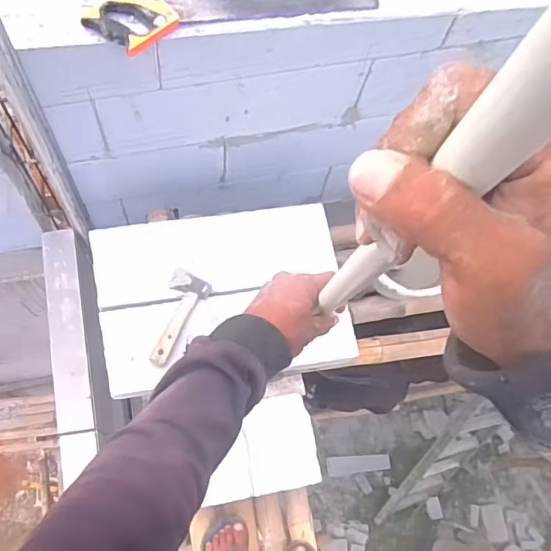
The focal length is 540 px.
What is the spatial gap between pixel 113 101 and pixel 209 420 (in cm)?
94.4

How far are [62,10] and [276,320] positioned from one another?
833 millimetres

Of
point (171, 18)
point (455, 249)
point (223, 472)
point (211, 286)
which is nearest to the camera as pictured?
point (455, 249)

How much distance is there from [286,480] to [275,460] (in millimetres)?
49

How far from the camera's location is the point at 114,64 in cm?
105.3

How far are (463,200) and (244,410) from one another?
0.959ft

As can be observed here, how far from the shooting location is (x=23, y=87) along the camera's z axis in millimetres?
1022

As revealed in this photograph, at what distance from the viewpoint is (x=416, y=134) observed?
0.195m

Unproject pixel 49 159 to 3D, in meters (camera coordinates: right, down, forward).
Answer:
(-0.515, -0.264, 1.200)

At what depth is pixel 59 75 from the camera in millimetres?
1038

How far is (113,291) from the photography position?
1.231 meters

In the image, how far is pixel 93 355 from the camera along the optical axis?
1.421 m

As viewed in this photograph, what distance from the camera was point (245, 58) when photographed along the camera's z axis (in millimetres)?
1147

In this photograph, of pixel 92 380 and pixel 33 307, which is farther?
pixel 33 307

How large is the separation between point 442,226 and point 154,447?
262 millimetres

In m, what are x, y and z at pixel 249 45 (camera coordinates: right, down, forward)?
(-0.057, -0.449, 1.125)

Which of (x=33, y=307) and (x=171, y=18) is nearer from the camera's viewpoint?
(x=171, y=18)

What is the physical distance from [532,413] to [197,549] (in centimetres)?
111.4

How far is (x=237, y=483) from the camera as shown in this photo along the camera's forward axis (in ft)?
3.689

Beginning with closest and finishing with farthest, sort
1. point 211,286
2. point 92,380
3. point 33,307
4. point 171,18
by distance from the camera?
point 171,18 < point 211,286 < point 92,380 < point 33,307

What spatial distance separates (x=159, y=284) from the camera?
1249 mm

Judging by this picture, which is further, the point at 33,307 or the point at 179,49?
the point at 33,307

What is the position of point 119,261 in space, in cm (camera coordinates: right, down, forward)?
(-37.8, -3.5, 127.7)
